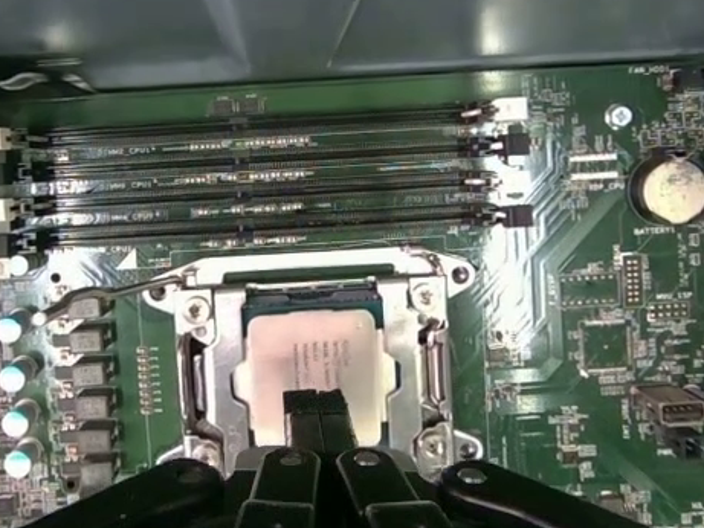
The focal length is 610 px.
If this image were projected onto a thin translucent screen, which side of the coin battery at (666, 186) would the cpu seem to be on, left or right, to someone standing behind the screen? Right.
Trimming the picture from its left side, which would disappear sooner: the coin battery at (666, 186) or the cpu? The cpu.
